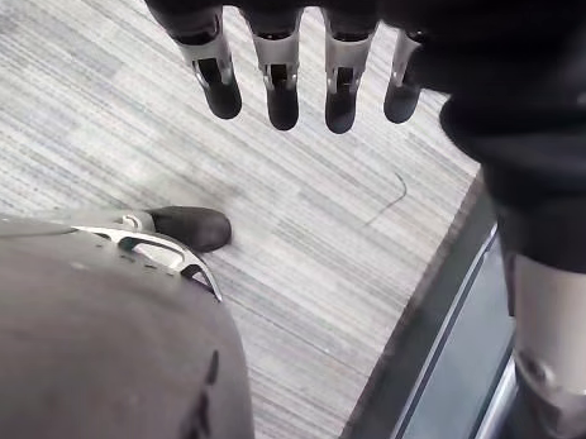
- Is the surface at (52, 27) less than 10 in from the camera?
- no
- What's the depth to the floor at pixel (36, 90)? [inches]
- approx. 21.4 in
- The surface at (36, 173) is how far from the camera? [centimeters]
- approx. 53.9 cm
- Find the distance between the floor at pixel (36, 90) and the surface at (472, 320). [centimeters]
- approx. 64.9 cm
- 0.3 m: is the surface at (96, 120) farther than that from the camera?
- yes
